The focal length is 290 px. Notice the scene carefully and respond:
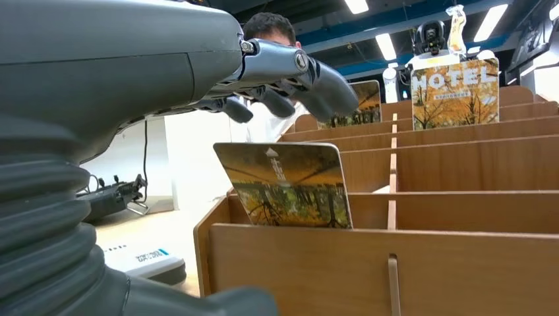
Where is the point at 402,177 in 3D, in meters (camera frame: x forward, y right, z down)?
(0.167, 0.072, 0.010)

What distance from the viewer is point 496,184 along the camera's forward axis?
15.0cm

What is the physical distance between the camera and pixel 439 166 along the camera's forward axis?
0.159 metres

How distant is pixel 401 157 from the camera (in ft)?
0.542

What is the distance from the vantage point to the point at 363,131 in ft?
0.704

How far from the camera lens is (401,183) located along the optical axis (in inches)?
6.60

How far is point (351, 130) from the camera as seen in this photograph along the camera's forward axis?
21.8cm

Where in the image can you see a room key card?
(285, 184)

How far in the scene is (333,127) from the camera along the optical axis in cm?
22.5

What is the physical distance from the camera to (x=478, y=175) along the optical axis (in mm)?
153

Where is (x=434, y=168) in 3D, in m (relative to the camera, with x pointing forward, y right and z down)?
(0.160, 0.087, 0.005)
